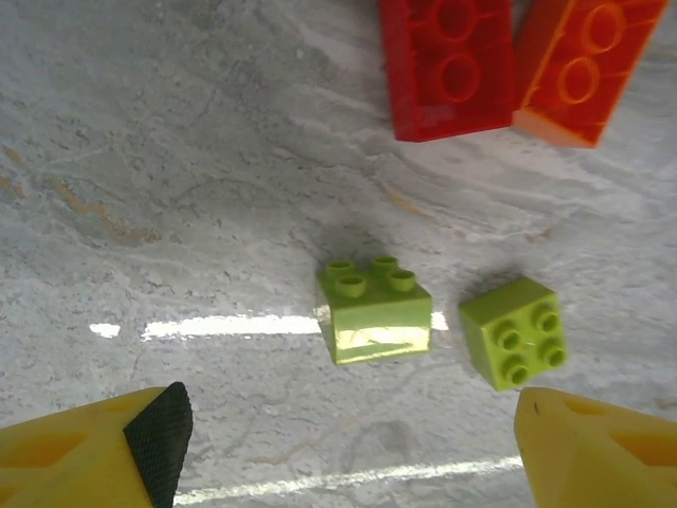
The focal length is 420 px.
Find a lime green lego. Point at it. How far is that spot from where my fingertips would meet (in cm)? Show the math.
Where the fingertips would meet: at (349, 410), depth ≈ 9.3 cm
Lime green lego: at (513, 330), depth ≈ 14.8 cm
Ahead = object depth - fingertip depth = 14.8 - 9.3 = 5.5 cm
Right of the fingertips ≈ 6.0 cm
Down from the fingertips ≈ -0.8 cm
Straight-line distance = √(ahead² + right² + down²) = √(5.5² + 6.0² + (-0.8)²) = 8.2 cm
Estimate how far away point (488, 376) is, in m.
0.163
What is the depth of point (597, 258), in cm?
17.4
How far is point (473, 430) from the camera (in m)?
0.187
